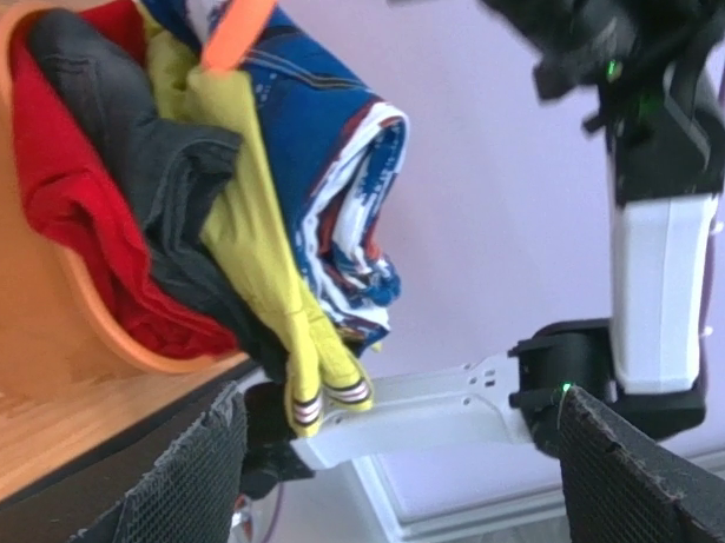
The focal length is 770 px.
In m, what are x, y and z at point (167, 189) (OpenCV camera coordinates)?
(-0.112, -0.047, 0.451)

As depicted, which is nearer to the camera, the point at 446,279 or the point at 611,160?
the point at 611,160

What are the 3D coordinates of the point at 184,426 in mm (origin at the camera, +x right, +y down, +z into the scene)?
(-28, 25, 121)

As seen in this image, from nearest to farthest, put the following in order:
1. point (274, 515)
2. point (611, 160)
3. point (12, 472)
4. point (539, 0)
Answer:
point (539, 0), point (611, 160), point (12, 472), point (274, 515)

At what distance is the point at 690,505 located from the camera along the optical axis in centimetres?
8.6

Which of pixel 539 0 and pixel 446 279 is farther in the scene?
pixel 446 279

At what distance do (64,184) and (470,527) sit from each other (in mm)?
716

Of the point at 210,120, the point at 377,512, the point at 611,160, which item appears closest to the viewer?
the point at 611,160

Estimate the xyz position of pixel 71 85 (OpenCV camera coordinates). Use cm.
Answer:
(-17.7, -11.3, 48.3)

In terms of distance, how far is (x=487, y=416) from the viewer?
576 millimetres

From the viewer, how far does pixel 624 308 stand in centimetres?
48.1

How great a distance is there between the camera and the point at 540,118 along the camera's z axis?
80.9cm

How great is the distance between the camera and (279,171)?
1.523 feet

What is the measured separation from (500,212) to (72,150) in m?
0.517

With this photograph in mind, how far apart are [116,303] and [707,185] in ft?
1.227

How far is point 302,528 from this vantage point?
843 millimetres

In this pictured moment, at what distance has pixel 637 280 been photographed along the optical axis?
0.460 m

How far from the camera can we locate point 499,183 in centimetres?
84.2

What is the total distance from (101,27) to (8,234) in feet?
0.549

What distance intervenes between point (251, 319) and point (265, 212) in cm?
10.0

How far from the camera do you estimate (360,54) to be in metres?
0.873

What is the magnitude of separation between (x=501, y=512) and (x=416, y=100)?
509mm

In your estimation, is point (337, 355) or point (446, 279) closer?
point (337, 355)
